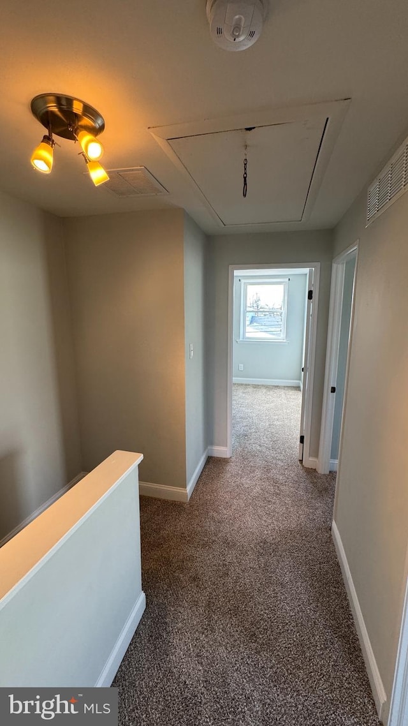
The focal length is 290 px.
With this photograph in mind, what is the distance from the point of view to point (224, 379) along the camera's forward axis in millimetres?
3096

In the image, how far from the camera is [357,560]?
5.24 feet

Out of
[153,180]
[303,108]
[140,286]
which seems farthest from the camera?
[140,286]

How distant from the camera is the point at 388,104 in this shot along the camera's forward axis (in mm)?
1035

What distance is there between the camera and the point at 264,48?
2.68 feet

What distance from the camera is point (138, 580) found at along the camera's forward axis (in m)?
1.56

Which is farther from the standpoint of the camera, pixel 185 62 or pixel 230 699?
pixel 230 699

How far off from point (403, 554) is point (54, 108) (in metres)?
2.06

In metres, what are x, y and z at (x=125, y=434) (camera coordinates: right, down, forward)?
(-0.70, 0.63, 2.59)

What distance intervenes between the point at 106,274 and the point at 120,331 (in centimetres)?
47

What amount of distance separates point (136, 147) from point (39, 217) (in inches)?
48.4

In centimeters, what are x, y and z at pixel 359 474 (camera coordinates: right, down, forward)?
(88, 63, 164)

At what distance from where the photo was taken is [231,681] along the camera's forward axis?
1.30 metres

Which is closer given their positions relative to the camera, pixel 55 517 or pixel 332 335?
pixel 55 517

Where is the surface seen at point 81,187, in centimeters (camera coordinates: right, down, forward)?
(-75, -107, 177)

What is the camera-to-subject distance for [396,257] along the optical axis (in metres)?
1.25

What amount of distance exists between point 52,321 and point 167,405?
45.1 inches

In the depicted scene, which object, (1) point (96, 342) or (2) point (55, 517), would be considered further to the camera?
(1) point (96, 342)

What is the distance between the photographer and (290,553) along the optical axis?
78.4 inches

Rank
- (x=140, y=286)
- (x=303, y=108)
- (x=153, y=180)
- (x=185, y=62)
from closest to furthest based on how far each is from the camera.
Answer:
(x=185, y=62)
(x=303, y=108)
(x=153, y=180)
(x=140, y=286)

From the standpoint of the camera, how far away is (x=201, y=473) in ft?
9.73

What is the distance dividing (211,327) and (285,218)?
3.96ft

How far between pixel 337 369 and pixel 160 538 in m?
2.09
